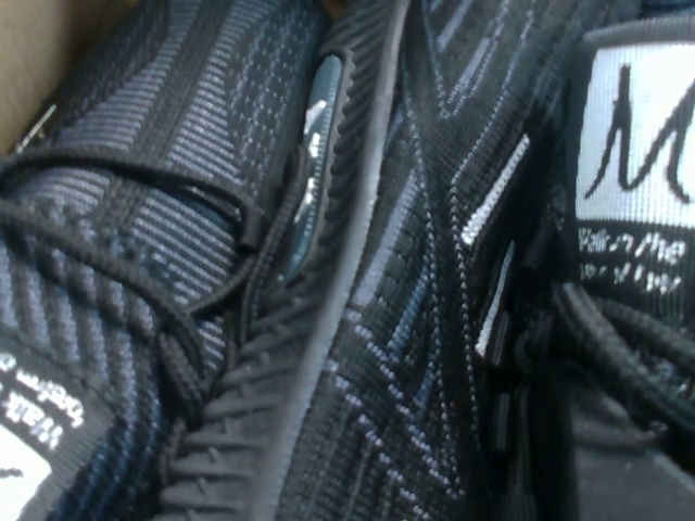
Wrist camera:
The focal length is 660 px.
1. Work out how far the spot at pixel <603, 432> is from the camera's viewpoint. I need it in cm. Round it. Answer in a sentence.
The camera's distance to the spot at pixel <603, 432> comes out to 8 cm.
